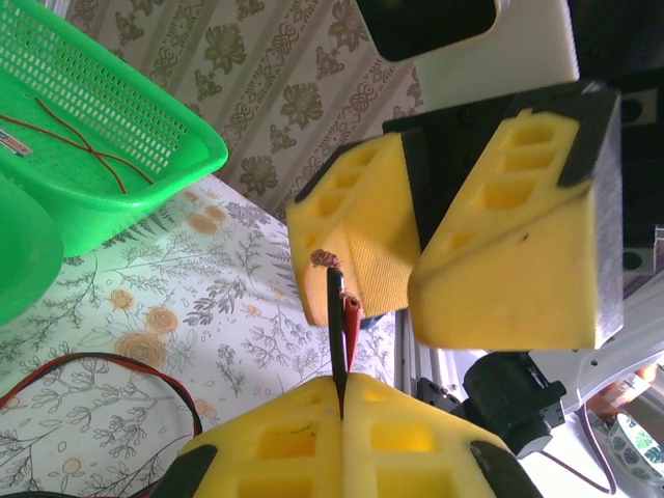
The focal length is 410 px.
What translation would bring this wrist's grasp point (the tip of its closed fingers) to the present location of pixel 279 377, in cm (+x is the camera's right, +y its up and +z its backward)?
(-5.6, -9.0, -29.9)

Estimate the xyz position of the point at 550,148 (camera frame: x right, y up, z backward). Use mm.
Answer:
(47, 22, -87)

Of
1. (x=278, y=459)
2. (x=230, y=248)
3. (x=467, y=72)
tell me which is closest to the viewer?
(x=278, y=459)

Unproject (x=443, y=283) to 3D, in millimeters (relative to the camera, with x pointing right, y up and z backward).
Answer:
(19, -6, -71)

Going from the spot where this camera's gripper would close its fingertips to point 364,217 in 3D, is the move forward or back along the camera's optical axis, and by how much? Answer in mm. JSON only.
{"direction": "forward", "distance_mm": 18}

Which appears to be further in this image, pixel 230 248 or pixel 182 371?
pixel 230 248

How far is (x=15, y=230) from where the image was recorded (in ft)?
0.76

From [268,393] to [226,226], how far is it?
248 millimetres

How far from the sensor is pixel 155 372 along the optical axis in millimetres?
315

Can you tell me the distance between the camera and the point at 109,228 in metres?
0.33

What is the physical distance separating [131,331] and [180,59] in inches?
18.29

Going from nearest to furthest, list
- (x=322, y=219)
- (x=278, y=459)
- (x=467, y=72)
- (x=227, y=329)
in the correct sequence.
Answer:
(x=278, y=459) < (x=322, y=219) < (x=467, y=72) < (x=227, y=329)

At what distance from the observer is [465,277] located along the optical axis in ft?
0.23

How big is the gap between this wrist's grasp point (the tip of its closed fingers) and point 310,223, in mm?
45

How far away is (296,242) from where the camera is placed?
0.10 m

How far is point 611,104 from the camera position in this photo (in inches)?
3.58

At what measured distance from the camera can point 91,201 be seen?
278 mm

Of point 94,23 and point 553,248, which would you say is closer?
point 553,248

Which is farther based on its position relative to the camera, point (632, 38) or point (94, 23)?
point (94, 23)

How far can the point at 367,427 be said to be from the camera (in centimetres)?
6.9

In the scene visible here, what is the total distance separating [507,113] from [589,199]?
5.3 centimetres

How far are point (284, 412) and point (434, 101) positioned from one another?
11.8 centimetres

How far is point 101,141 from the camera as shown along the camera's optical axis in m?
0.49

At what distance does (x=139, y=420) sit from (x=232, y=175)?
18.47 inches

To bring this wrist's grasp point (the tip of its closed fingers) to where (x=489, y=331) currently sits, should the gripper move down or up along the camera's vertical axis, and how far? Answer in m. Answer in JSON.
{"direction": "up", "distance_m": 0.019}

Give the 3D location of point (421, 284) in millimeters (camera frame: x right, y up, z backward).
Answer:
(15, -6, -71)

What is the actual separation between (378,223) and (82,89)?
1.699ft
